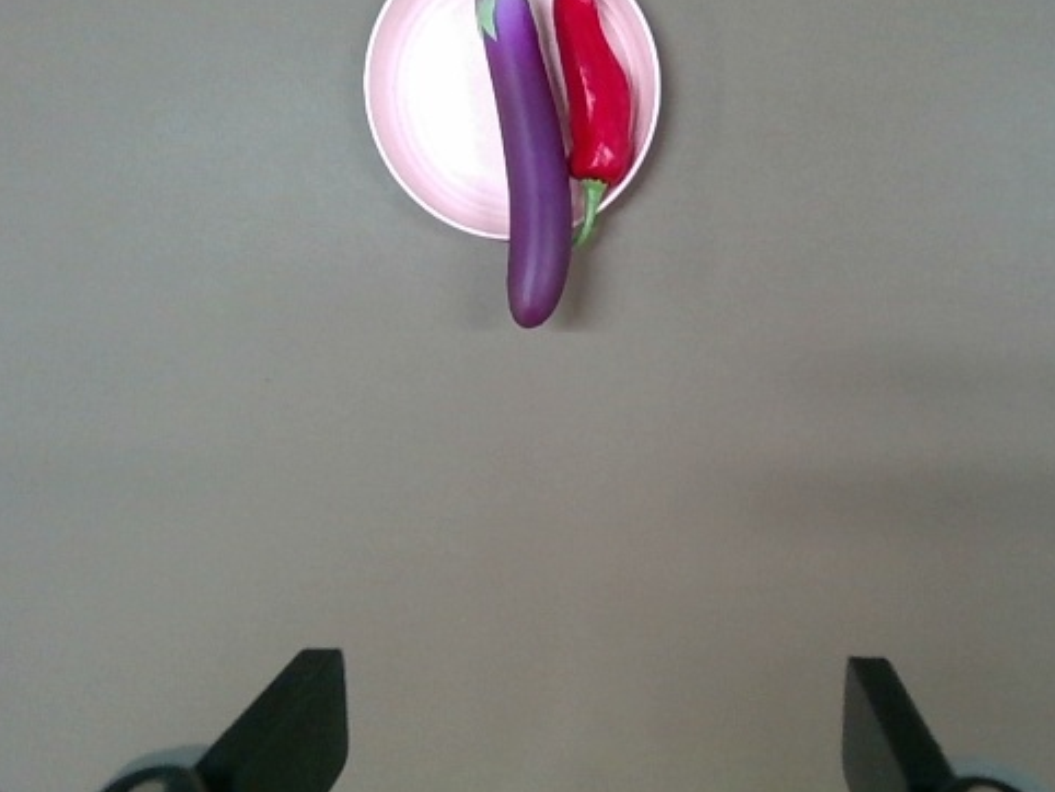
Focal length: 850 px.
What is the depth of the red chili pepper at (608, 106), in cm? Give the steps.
True size ≈ 4.0 cm
Opposite edges: (570, 110), (631, 104)
Size in pixels = √((631 − 570)² + (110 − 104)²) = 61 px
Distance = focal length × true size / size in pixels = 850 × 4.0 / 61 = 55.7 cm
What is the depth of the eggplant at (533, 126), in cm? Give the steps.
True size ≈ 3.8 cm
Opposite edges: (500, 130), (559, 123)
Size in pixels = √((559 − 500)² + (130 − 123)²) = 59 px
Distance = focal length × true size / size in pixels = 850 × 3.8 / 59 = 54.7 cm
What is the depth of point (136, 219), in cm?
60.9
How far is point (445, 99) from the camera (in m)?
0.586
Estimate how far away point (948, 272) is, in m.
0.595
